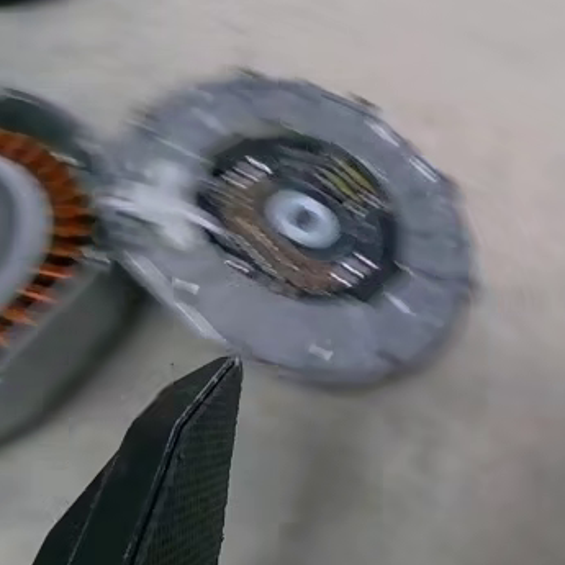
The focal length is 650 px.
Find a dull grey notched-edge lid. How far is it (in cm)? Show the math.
Location: (275, 213)
Edge pixels: (156, 101), (430, 358)
Apparent span = sqrt((430 - 156)**2 + (358 - 101)**2) = 376 px
Real span ~ 9.6 cm
Depth = focal length * real span / apparent span = 650 * 9.6 / 376 = 16.6 cm
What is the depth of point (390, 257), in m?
0.164
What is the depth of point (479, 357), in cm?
16.0
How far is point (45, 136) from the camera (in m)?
0.154
